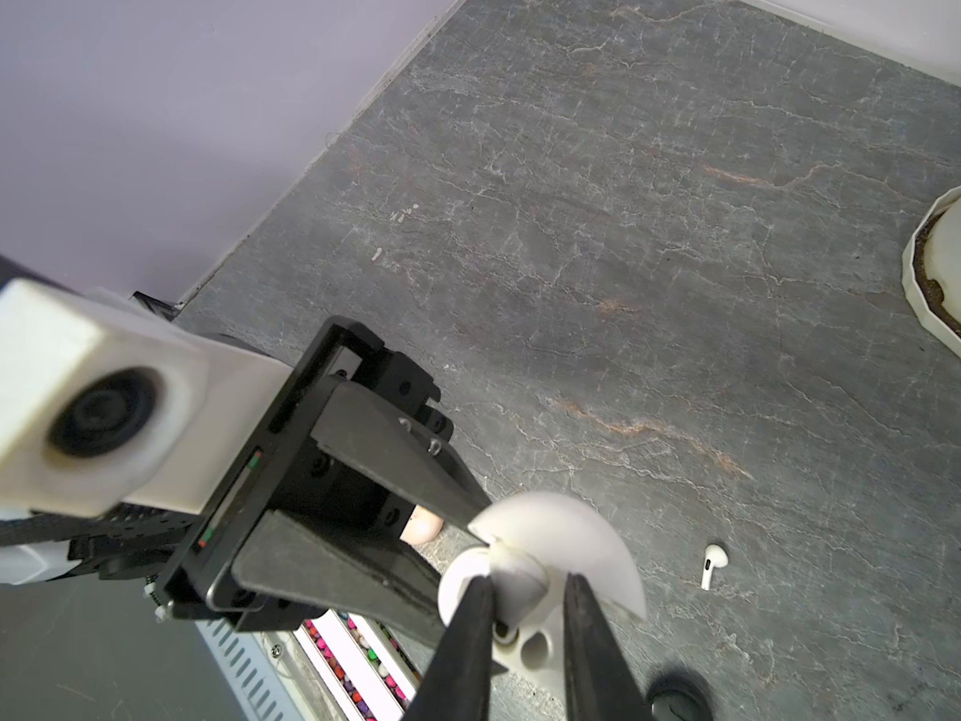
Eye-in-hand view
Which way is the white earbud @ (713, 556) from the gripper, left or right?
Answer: right
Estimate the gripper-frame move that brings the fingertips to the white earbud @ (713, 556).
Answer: Right: 14.7cm, down: 18.4cm, forward: 16.9cm
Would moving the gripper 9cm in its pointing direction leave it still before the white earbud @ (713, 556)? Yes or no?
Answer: Yes
